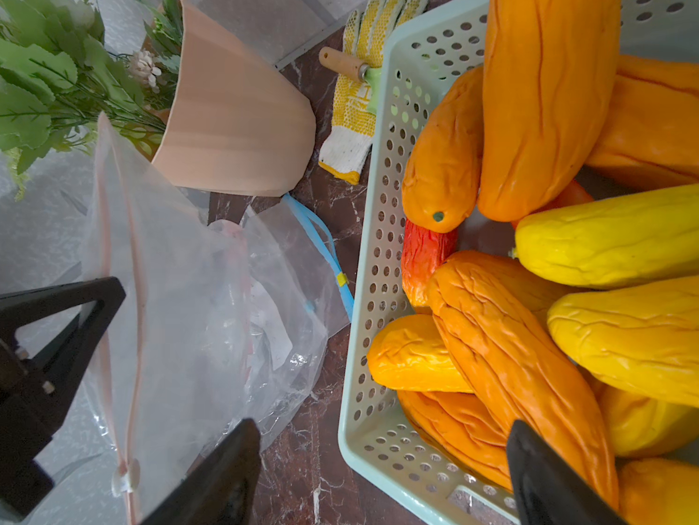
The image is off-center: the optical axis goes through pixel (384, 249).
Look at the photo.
How far is the orange mango from the fingertips along the camera's axes (x right, y up, z backward)? Express x, y, z in mm as the signed offset from the fingertips to it. Answer: (73, -4, -77)
hey, could you tell me where the flowerpot is compared to the gripper's fingertips? i'd like x, y, z in mm, with the camera's axes being x right, y up, z backward. Answer: (-165, 178, -257)
Please determine the vector pointing from the gripper's fingertips to the mangoes, with components in mm along the camera axes (x right, y up, z backward). Answer: (135, 60, -52)
